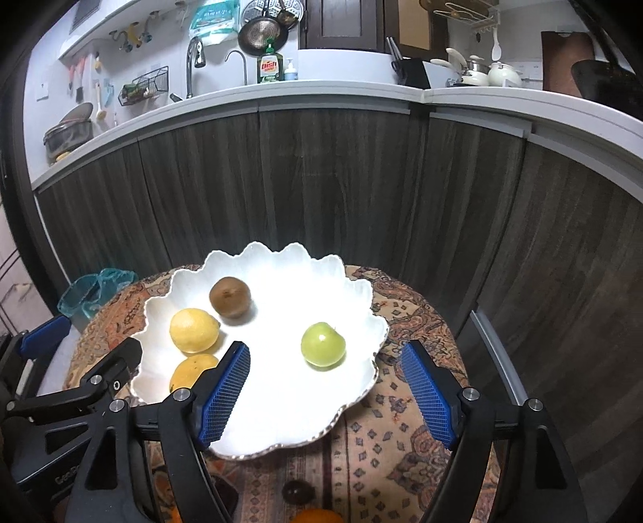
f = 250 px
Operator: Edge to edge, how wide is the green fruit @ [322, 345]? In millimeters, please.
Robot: 50 millimeters
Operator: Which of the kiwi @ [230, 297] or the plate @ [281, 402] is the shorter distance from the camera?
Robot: The plate
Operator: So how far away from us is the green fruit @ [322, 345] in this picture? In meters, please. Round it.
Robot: 0.24 meters
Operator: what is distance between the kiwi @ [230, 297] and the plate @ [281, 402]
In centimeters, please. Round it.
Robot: 14 centimeters
